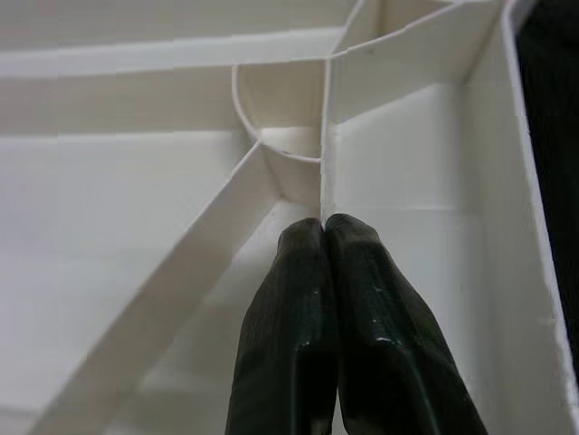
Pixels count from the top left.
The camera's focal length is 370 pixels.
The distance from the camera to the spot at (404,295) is 6.4 centimeters.
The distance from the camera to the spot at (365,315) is 6.0 centimeters.
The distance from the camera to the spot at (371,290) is 6.3 centimeters.
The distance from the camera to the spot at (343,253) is 7.3 centimeters.
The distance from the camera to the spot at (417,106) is 15.7 centimeters.
